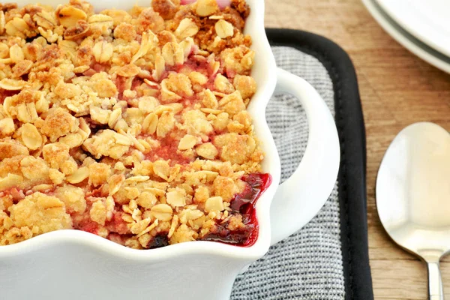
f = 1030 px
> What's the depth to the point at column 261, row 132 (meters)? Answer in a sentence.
In this image, the depth of the point at column 261, row 132 is roughly 0.533 meters.
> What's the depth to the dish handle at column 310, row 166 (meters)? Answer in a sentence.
In this image, the depth of the dish handle at column 310, row 166 is roughly 0.536 meters.
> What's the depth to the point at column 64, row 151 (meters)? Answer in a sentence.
In this image, the depth of the point at column 64, row 151 is roughly 0.517 meters.
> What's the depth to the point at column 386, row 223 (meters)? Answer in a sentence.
In this image, the depth of the point at column 386, row 223 is roughly 0.611 meters.
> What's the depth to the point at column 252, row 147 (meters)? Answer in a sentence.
In this image, the depth of the point at column 252, row 147 is roughly 0.525 meters.
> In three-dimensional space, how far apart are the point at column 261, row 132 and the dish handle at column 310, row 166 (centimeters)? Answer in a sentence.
The distance separating the point at column 261, row 132 and the dish handle at column 310, row 166 is roughly 3.1 centimeters.
